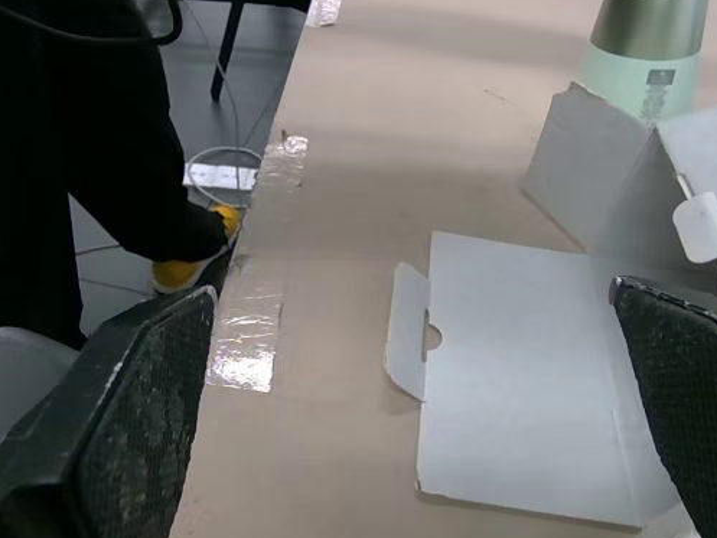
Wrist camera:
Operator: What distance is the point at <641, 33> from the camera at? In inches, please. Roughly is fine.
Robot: 13
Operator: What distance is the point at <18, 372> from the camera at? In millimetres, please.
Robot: 372
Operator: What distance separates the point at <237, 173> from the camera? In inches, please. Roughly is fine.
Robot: 52
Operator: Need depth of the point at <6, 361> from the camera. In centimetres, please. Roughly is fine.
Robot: 37
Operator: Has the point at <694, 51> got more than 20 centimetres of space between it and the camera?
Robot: Yes
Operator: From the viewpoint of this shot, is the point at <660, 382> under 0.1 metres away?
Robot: Yes
